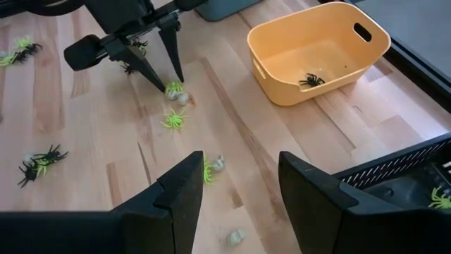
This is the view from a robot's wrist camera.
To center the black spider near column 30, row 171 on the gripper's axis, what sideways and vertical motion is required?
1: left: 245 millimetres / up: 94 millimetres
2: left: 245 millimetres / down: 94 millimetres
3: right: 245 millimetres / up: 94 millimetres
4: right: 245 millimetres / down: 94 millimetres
2
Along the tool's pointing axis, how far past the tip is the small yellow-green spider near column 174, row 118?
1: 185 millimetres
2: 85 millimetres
1
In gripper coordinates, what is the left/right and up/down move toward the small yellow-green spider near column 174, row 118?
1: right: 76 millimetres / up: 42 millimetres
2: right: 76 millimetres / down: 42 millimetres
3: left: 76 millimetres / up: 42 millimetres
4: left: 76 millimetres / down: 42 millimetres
4
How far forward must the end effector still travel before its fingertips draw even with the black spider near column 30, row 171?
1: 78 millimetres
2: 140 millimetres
2
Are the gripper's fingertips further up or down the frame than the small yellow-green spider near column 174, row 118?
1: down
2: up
1
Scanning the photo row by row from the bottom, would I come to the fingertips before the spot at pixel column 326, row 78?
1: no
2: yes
2
